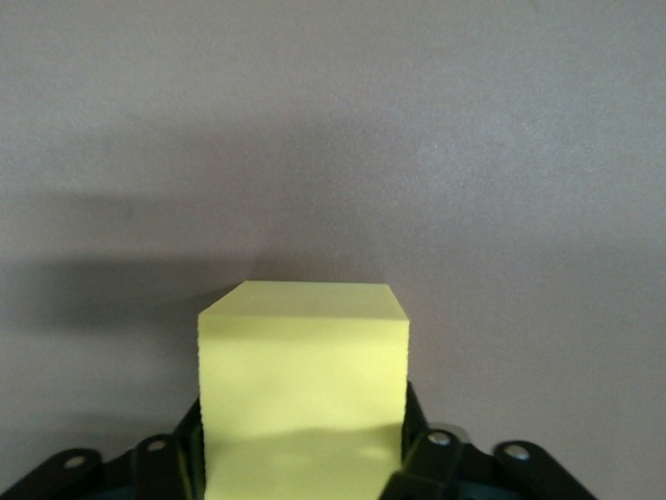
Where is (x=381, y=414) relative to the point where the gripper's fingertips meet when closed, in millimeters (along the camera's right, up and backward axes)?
(25, 11, 43)

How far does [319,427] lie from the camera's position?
12.1 centimetres

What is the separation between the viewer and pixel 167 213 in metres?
0.17

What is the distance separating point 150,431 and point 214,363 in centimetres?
9.6

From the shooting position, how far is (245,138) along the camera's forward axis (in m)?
0.17

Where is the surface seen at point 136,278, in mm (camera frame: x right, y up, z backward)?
(-88, -12, -178)

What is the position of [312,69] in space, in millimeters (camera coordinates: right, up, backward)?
(-10, 77, -170)

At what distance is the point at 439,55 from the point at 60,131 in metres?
0.17

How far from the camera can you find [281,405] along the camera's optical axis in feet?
0.40

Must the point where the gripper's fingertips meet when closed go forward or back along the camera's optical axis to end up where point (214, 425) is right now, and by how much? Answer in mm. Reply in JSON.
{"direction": "back", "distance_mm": 42}

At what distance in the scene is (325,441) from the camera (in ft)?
0.40

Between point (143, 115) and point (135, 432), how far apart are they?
14.3 cm

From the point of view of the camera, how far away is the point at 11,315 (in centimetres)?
17.9

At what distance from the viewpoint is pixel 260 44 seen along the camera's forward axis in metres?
0.17

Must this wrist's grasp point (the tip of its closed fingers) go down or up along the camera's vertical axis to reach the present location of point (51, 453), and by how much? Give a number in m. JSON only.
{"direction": "down", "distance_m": 0.034}

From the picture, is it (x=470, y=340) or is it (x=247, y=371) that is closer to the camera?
(x=247, y=371)

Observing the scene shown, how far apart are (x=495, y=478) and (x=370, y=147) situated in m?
0.13

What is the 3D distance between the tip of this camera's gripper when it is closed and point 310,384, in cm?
4.9

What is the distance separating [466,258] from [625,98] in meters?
0.10

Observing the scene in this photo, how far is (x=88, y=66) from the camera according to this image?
169mm

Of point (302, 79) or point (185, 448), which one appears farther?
point (302, 79)

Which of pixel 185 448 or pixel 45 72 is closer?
pixel 185 448

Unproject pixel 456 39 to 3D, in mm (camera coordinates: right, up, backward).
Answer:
(51, 90, -170)

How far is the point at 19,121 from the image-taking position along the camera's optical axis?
0.17 m

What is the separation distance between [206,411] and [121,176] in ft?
0.36
